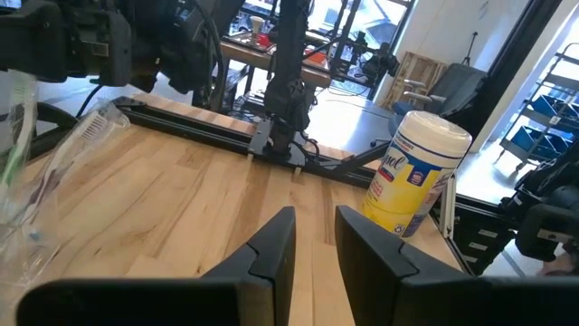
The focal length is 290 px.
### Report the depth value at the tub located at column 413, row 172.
44.9 cm

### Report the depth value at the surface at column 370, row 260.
7.1 cm

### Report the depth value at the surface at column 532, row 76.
367.1 cm

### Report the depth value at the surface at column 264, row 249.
7.1 cm

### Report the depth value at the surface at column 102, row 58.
22.9 cm

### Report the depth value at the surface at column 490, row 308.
3.6 cm

